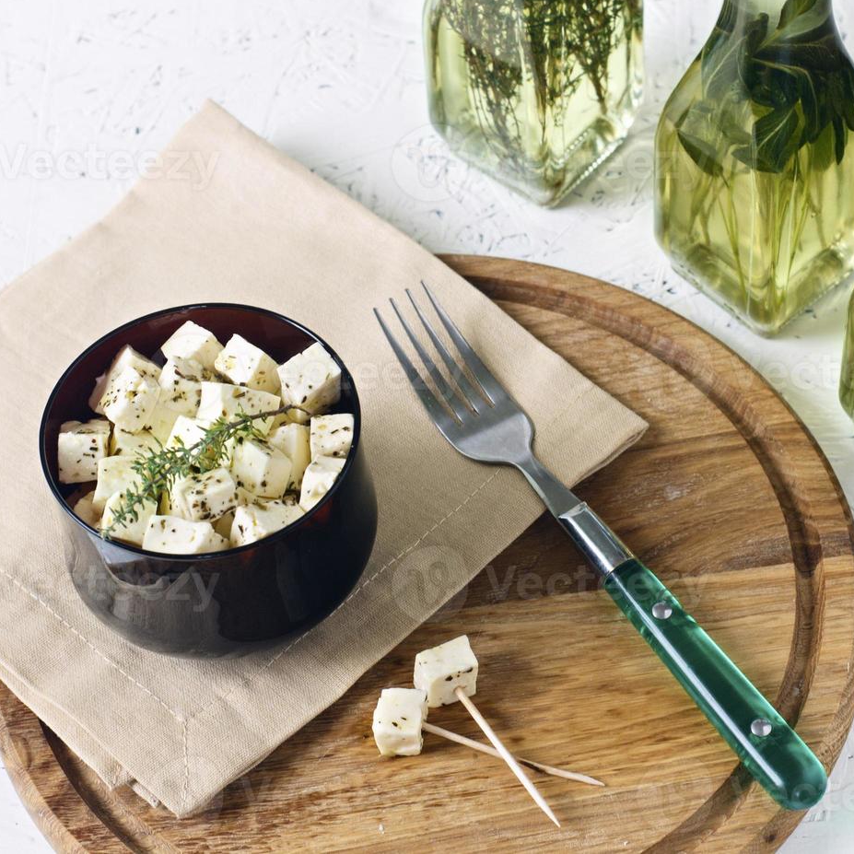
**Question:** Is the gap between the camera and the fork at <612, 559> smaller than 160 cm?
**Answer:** Yep

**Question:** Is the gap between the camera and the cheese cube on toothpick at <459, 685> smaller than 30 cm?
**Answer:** Nope

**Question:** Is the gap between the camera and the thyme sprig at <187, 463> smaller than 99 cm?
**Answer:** Yep

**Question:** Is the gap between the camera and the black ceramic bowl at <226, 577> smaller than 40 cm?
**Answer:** Nope

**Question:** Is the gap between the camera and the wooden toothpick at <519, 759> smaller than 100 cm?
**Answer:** Yep

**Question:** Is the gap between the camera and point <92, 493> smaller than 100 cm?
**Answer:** Yep

